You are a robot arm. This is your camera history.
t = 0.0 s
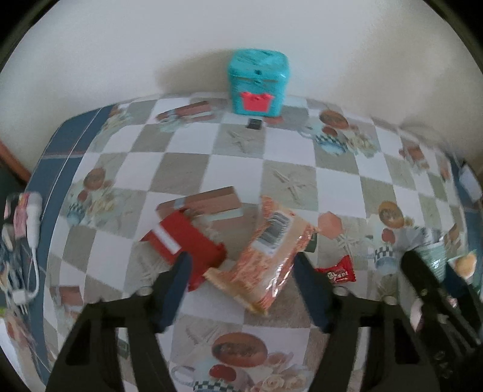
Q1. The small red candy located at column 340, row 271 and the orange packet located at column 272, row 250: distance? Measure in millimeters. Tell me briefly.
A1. 77 millimeters

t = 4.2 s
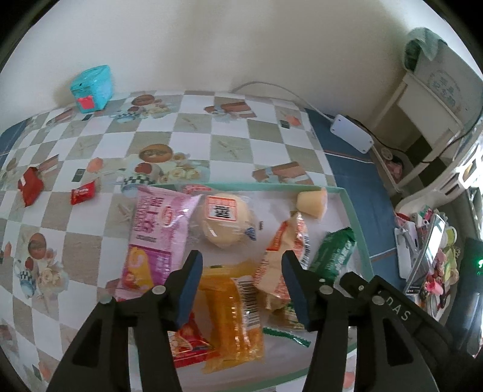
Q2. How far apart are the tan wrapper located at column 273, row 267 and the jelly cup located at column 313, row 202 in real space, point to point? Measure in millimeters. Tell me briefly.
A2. Roughly 111 millimeters in a straight line.

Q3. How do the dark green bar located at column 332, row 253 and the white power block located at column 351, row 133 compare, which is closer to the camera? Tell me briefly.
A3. The dark green bar is the nearer one.

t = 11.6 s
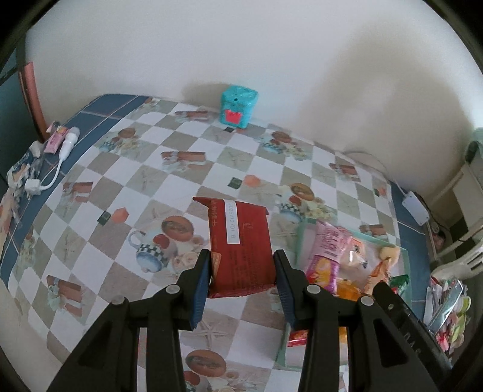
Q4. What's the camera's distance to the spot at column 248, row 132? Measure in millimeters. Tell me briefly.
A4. Estimated at 429 millimeters.

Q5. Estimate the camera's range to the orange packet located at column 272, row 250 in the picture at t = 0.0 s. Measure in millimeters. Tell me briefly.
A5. About 136 millimeters.

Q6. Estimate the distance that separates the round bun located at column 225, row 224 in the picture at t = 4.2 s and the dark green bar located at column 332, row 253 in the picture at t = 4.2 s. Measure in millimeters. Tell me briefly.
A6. 125 millimeters or so.

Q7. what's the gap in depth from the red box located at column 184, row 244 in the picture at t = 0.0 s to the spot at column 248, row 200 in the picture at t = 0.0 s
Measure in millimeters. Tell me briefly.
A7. It's 43 millimeters farther away.

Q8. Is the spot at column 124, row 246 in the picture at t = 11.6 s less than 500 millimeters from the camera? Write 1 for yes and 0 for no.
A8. 1

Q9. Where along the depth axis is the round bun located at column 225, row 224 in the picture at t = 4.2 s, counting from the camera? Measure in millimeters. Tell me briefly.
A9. I'd say 167 millimeters.

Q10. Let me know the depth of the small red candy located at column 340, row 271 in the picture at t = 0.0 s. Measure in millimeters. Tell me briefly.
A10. Close to 151 millimeters.

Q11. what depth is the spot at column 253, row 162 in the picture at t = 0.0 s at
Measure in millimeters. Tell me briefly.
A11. 216 millimeters or so.

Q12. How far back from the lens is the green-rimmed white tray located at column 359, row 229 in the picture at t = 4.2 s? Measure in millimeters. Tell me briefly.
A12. 228 millimeters, roughly.

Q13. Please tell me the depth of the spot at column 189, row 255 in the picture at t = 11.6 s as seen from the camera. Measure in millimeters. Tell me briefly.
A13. Around 247 millimeters.

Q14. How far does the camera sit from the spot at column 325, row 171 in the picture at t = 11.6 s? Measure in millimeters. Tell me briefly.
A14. It's 403 millimeters away.

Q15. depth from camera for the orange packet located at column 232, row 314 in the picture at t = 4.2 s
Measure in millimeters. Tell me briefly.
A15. Approximately 132 millimeters.

